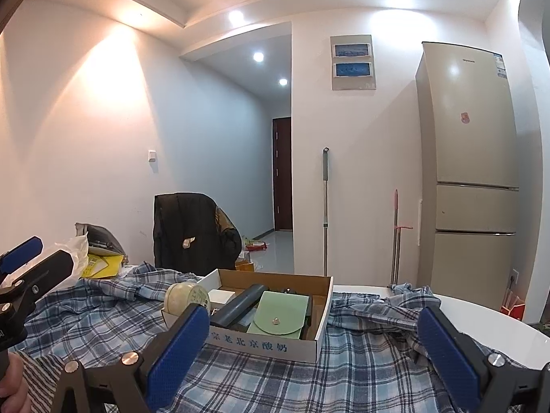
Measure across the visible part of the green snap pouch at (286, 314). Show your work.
True span ≈ 6.9 cm
Edges: (256, 311), (305, 317)
Span in pixels = √((305 - 256)² + (317 - 311)²) = 49 px
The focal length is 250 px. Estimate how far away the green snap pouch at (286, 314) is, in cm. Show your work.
Distance from the camera = focal length × true span / span in pixels = 250 × 6.9 / 49 = 35.2 cm
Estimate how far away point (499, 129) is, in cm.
95.3
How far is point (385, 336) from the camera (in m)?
0.33
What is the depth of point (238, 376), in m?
0.25
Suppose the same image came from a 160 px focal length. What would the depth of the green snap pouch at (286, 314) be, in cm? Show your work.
Distance from the camera = focal length × true span / span in pixels = 160 × 6.9 / 49 = 22.5 cm
